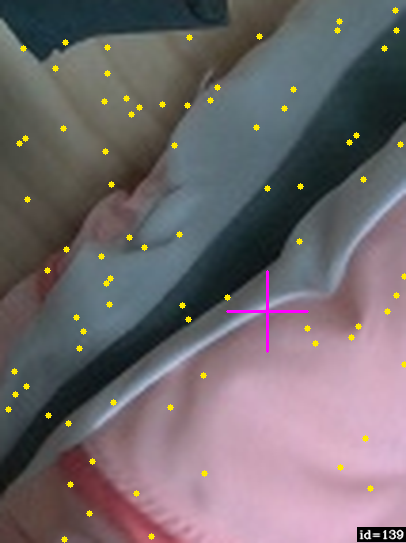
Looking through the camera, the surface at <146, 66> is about 133 millimeters away.
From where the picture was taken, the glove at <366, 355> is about 92 millimeters away.
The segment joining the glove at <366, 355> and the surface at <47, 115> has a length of 67 millimeters.
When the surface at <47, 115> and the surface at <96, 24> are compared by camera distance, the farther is the surface at <47, 115>.
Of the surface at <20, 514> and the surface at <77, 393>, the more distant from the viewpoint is the surface at <77, 393>.
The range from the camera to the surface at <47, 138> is 132 millimeters.
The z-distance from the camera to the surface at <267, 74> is 110 millimeters.
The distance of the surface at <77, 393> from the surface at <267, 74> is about 51 millimeters.
